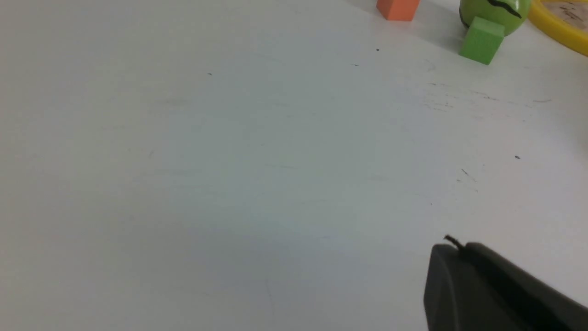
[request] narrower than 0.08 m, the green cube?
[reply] Yes.
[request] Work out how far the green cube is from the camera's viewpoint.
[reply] Along the camera's viewing axis, the green cube is 0.455 m out.
